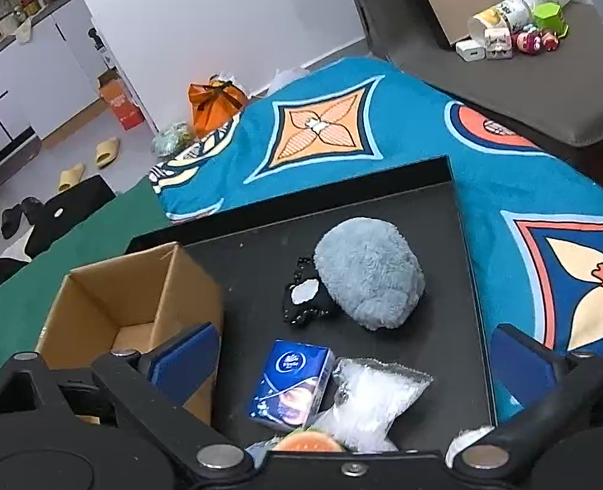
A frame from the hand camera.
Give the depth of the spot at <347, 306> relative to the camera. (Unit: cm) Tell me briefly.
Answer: Its depth is about 33.1 centimetres.
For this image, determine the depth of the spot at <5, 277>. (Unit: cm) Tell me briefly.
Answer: It's 123.6 centimetres away.
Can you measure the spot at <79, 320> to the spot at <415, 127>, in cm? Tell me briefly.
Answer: I get 43.5 centimetres.
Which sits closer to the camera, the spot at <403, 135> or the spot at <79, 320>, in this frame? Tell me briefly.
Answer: The spot at <79, 320>, I think.
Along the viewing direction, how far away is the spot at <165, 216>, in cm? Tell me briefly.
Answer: The camera is 60.9 centimetres from the spot at <165, 216>.
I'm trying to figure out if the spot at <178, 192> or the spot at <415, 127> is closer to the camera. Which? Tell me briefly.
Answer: The spot at <415, 127> sits closer.
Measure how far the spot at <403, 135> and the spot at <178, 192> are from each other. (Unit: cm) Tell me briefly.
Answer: approx 32.6 centimetres
